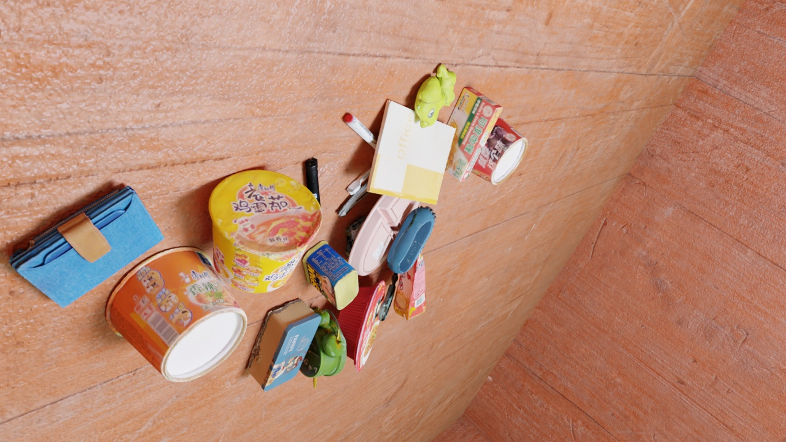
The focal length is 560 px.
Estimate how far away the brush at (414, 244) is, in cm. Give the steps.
Opposite edges: (428, 206), (393, 272)
Actual span parallel to the image plane ≈ 13.9 cm
Span in pixels = √((428 − 393)² + (272 − 206)²) = 75 px
Depth = focal length × actual span ÷ span in pixels = 560 × 13.9 ÷ 75 = 103.8 cm
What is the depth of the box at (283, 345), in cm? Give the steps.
Opposite edges: (301, 300), (262, 389)
Actual span parallel to the image plane ≈ 17.9 cm
Span in pixels = √((301 − 262)² + (389 − 300)²) = 97 px
Depth = focal length × actual span ÷ span in pixels = 560 × 17.9 ÷ 97 = 103.3 cm
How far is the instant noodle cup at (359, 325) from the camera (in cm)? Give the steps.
Opposite edges: (384, 282), (356, 370)
Actual span parallel to the image plane ≈ 18.9 cm
Span in pixels = √((384 − 356)² + (370 − 282)²) = 92 px
Depth = focal length × actual span ÷ span in pixels = 560 × 18.9 ÷ 92 = 115.0 cm
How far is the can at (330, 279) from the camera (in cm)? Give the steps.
Opposite edges: (306, 251), (354, 298)
Actual span parallel to the image plane ≈ 11.7 cm
Span in pixels = √((354 − 306)² + (298 − 251)²) = 67 px
Depth = focal length × actual span ÷ span in pixels = 560 × 11.7 ÷ 67 = 97.8 cm
